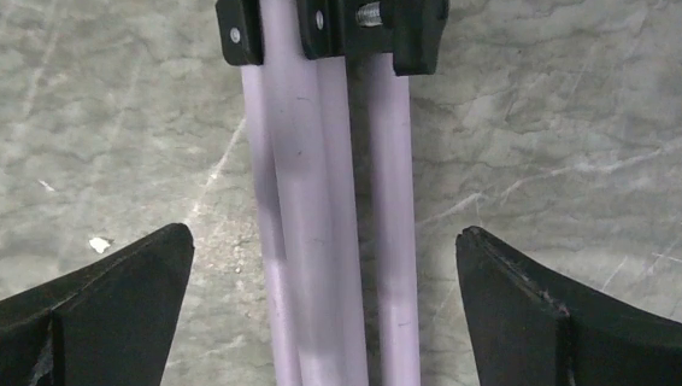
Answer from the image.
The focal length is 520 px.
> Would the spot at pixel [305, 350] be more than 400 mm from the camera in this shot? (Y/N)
N
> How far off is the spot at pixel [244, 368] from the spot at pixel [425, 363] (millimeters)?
72 mm
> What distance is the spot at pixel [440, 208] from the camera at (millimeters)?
185 mm
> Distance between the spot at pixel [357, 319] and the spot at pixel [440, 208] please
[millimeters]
52 mm
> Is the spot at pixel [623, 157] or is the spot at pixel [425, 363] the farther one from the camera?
the spot at pixel [425, 363]
